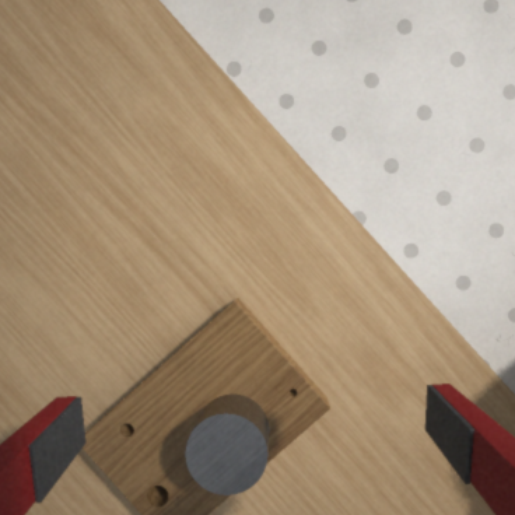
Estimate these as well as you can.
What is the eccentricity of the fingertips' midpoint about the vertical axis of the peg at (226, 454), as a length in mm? 45
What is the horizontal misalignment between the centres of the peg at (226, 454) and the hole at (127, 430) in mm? 56
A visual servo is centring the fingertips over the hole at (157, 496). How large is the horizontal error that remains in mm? 96
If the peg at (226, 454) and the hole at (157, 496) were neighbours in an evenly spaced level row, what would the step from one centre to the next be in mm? 53
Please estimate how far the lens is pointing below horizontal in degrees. 87
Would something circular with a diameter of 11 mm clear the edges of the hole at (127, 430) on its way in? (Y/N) N
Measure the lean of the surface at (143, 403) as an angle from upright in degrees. 90
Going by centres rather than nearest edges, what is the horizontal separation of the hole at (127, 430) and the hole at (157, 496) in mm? 39
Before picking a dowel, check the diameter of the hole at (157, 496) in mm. 12
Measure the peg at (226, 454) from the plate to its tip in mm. 24
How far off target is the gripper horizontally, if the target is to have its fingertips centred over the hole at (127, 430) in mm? 84
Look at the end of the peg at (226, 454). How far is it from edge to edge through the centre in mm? 38
